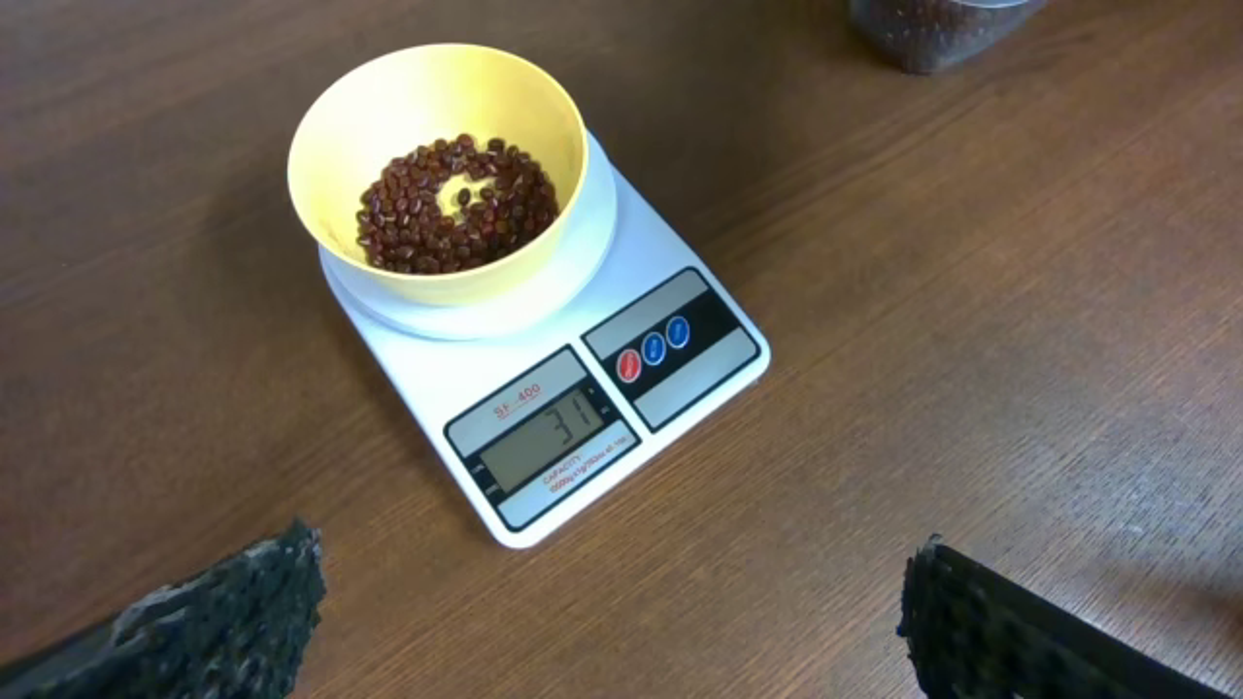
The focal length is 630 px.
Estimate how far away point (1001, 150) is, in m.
0.38
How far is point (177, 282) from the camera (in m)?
0.32
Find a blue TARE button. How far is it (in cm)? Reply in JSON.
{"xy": [680, 329], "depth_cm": 30.0}
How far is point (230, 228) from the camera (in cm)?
33.5
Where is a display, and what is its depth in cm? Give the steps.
Position in the image: (568, 420)
Opposite edges: (491, 474), (590, 406)
Apparent size = sqrt((590 - 491)^2 + (474 - 406)^2) = 120 px
Real size ≈ 5.2 cm
Distance = focal length * real size / apparent size = 630 * 5.2 / 120 = 27.3 cm
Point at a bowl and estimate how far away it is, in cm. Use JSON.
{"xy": [437, 90], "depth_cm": 28.9}
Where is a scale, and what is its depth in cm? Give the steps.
Position in the image: (554, 379)
Opposite edges: (410, 409), (674, 233)
Apparent size = sqrt((674 - 410)^2 + (409 - 233)^2) = 317 px
Real size ≈ 15.1 cm
Distance = focal length * real size / apparent size = 630 * 15.1 / 317 = 30.0 cm
